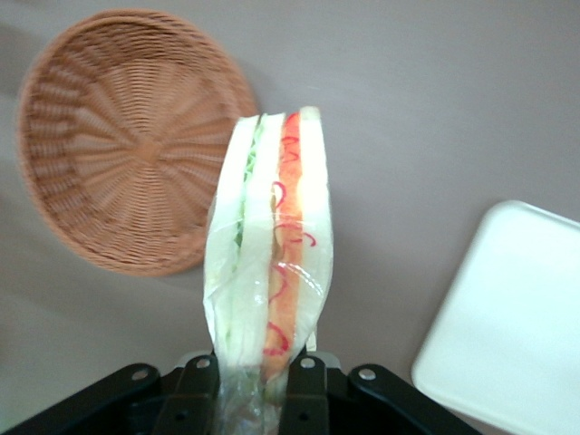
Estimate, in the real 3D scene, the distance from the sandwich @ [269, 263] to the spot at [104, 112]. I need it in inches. 16 inches or so.
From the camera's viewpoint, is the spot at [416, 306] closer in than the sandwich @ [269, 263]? no
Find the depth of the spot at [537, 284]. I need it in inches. I'd say 16 inches.
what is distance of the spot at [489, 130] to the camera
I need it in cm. The depth is 40 centimetres.
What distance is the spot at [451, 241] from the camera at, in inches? Somewhere near 17 inches.
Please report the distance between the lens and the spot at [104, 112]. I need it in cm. Estimated at 43 centimetres.
